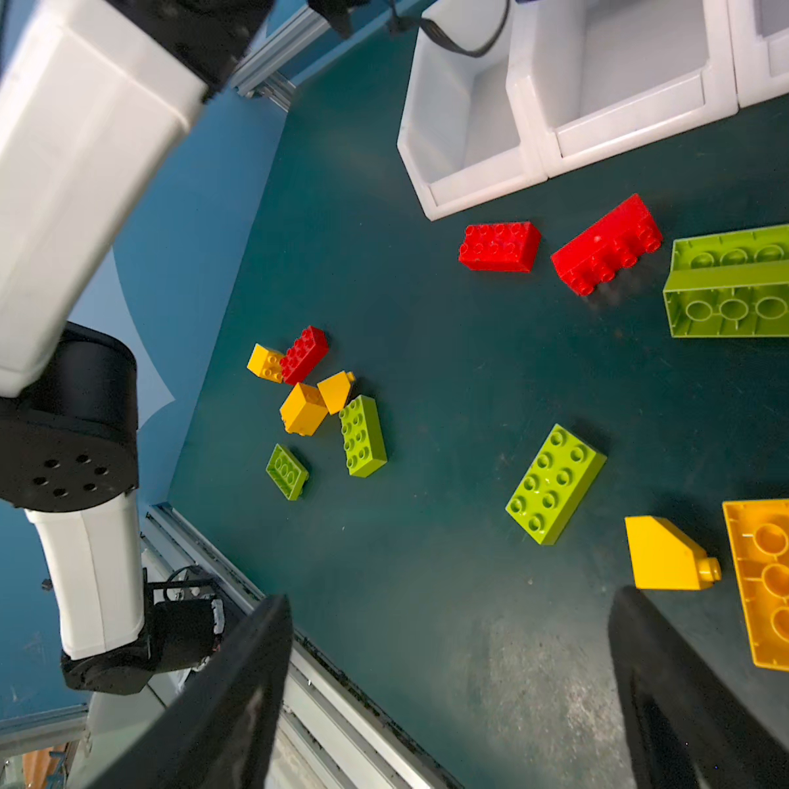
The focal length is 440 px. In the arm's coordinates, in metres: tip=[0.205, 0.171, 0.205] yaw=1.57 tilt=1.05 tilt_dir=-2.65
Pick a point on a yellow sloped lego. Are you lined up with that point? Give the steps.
Yellow sloped lego: at (664, 554)
Going straight down, the gripper lands at: (679, 606)
Offset right in the picture ≈ 0.005 m (measured parallel to the ground, though from here the point appears left of the landing spot)
Offset up in the picture ≈ 0.022 m
Picture right, in the arm's axes = (cos(yaw), sin(yaw)) = (cos(1.57), sin(1.57)) = (0.001, 1.000)
Picture up, in the arm's axes = (-sin(yaw), cos(yaw)) = (-1.000, 0.001)
Move = offset right · picture right + offset up · picture up = 0.005 · (0.001, 1.000) + 0.022 · (-1.000, 0.001) = (-0.022, 0.005) m
Goal = tip + move = (0.205, 0.171) + (-0.022, 0.005) = (0.183, 0.176) m
Distance to move = √((-0.022)² + 0.005²) = 0.023 m
Lined up (within 0.02 m)? 0.023 ≥ 0.02, so no
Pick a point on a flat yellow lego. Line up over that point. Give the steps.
Flat yellow lego: at (784, 588)
Going straight down, the gripper lands at: (679, 606)
Offset right in the picture ≈ 0.048 m
Offset up in the picture ≈ 0.008 m
Picture right, in the arm's axes = (cos(yaw), sin(yaw)) = (cos(1.57), sin(1.57)) = (0.001, 1.000)
Picture up, in the arm's axes = (-sin(yaw), cos(yaw)) = (-1.000, 0.001)
Move = offset right · picture right + offset up · picture up = 0.048 · (0.001, 1.000) + 0.008 · (-1.000, 0.001) = (-0.008, 0.048) m
Goal = tip + move = (0.205, 0.171) + (-0.008, 0.048) = (0.197, 0.219) m
Distance to move = √((-0.008)² + 0.048²) = 0.049 m
Lined up already (within 0.02 m)? 0.049 ≥ 0.02, so no
